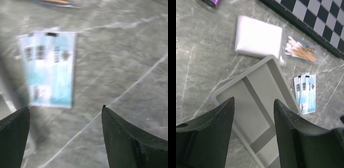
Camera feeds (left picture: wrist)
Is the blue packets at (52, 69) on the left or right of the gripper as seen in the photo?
I'd say left.
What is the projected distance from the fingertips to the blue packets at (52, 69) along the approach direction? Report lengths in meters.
Around 0.092 meters to go.
